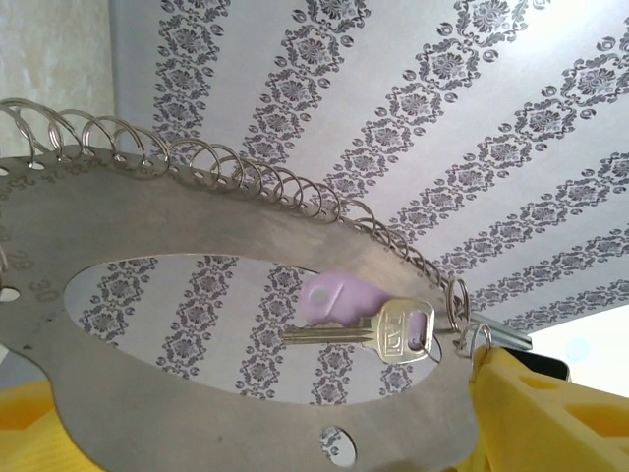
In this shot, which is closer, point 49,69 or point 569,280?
point 49,69

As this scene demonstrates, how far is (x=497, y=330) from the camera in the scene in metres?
0.883

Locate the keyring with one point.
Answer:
(198,211)

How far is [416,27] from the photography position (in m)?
0.384

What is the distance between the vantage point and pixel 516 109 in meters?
0.438

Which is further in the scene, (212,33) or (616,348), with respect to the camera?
(616,348)

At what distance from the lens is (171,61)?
1.564ft

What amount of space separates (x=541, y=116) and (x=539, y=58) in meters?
0.075

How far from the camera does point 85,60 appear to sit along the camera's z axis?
0.376 meters

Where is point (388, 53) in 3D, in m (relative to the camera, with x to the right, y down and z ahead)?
(0.087, -0.200, 0.413)

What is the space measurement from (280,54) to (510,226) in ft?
1.425

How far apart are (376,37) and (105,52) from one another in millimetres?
290

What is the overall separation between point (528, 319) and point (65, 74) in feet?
3.055

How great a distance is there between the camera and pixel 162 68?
1.601 ft

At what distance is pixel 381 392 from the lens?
743 mm

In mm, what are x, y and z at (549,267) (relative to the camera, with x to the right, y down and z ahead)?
(427, 51, 676)

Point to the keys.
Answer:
(388, 332)

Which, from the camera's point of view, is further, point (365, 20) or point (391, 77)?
point (391, 77)

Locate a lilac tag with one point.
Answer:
[333, 299]

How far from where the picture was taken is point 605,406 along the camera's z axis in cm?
7.1
